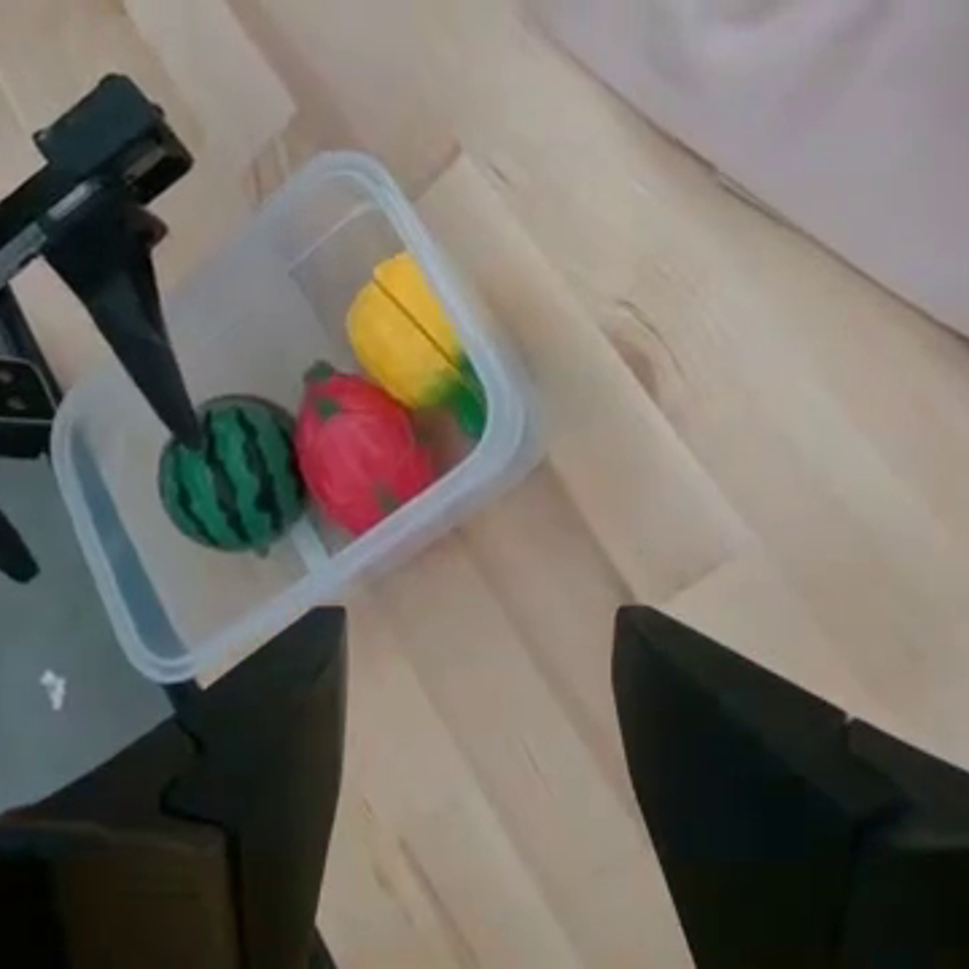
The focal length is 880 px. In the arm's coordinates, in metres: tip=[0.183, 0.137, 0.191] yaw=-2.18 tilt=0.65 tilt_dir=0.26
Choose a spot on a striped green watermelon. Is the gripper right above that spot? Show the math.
Striped green watermelon: pixel (230, 477)
Where the gripper would land: (758, 570)
Offset right in the image ~ -0.182 m
Offset up in the image ~ 0.033 m
Image right, in the arm's axes = (cos(yaw), sin(yaw)) = (cos(-2.18), sin(-2.18)) = (-0.572, -0.820)
Image up, in the arm's axes = (-sin(yaw), cos(yaw)) = (0.820, -0.572)
Move = offset right * image right + offset up * image up = -0.182 * (-0.572, -0.820) + 0.033 * (0.820, -0.572) = (0.131, 0.130) m
Goal = tip + move = (0.183, 0.137) + (0.131, 0.130) = (0.314, 0.267) m
Length of the move = sqrt(0.131**2 + 0.130**2) = 0.185 m
Lined up (within 0.02 m)? 0.185 >= 0.02, so no
